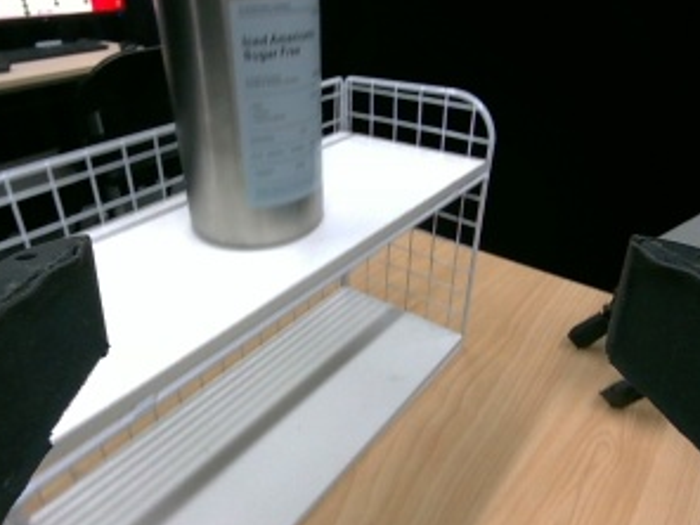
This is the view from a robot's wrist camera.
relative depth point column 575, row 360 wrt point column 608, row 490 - 12.6 centimeters
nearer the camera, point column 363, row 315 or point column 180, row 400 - point column 180, row 400
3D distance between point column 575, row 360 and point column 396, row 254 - 25.8 centimeters
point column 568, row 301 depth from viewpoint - 61.0 centimeters
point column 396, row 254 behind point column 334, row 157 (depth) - 24.3 centimeters
